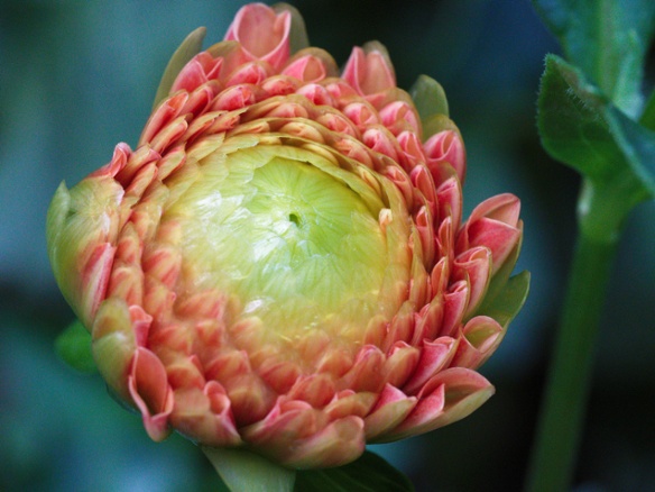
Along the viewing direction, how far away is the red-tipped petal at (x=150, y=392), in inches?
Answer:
6.7 inches or so.
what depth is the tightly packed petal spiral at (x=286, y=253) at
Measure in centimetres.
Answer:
Around 18.2 centimetres.
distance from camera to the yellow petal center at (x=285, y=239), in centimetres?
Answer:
The depth is 18.3 centimetres.
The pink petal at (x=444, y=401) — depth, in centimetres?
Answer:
I'd say 17.8 centimetres.
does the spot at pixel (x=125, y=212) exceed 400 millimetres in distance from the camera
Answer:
No.
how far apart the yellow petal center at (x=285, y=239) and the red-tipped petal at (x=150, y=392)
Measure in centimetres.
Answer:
I'd say 2.6 centimetres.
